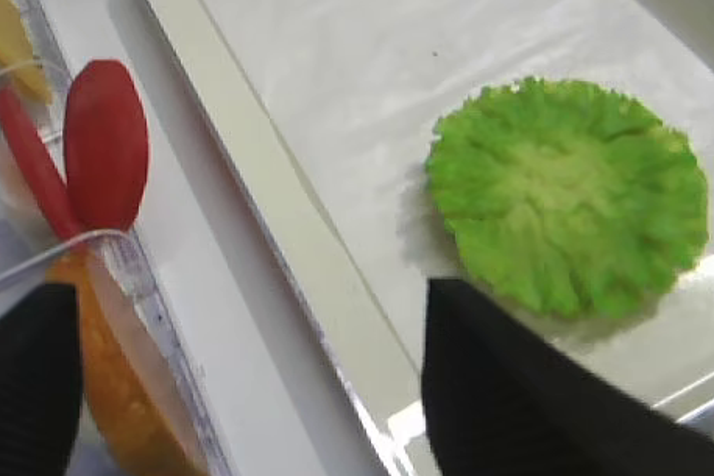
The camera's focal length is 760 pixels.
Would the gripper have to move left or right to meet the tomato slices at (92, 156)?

left

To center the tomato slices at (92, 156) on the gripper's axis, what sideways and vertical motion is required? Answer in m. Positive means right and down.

(-0.070, 0.057)

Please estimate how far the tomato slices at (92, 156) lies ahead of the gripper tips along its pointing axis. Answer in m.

0.225

